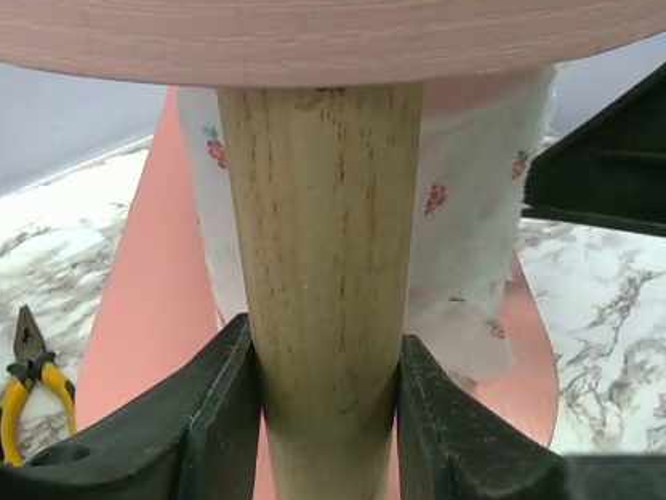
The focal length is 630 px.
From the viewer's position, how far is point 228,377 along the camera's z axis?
109 mm

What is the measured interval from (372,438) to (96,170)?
0.626 metres

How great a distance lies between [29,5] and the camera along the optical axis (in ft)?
0.228

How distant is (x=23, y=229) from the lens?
23.91 inches

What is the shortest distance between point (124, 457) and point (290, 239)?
0.130 feet

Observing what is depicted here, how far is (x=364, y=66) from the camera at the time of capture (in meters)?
0.071

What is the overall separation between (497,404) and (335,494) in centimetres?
10.5

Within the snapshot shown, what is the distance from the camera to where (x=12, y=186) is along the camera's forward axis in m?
0.666

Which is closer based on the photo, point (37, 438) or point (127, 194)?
point (37, 438)

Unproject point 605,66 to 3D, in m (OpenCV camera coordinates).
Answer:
(0.306, -0.205, 0.691)

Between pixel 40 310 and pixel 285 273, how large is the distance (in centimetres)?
48.7

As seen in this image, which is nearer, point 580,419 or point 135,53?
point 135,53

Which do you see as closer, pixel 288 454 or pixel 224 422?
pixel 224 422

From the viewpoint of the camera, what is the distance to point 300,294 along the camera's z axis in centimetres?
10.4

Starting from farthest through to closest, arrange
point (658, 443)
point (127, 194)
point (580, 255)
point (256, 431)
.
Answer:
point (127, 194)
point (580, 255)
point (658, 443)
point (256, 431)

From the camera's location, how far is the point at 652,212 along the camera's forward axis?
19.6cm

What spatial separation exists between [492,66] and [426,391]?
0.054m

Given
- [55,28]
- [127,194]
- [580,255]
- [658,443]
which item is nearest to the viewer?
[55,28]

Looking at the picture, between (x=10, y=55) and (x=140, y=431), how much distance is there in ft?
0.163

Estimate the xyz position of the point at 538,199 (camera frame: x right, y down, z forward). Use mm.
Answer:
(72, -17, 216)

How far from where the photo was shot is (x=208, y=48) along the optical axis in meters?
0.069

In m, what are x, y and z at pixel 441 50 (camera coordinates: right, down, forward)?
(0.012, -0.022, 0.070)

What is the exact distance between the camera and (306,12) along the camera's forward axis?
0.067 metres
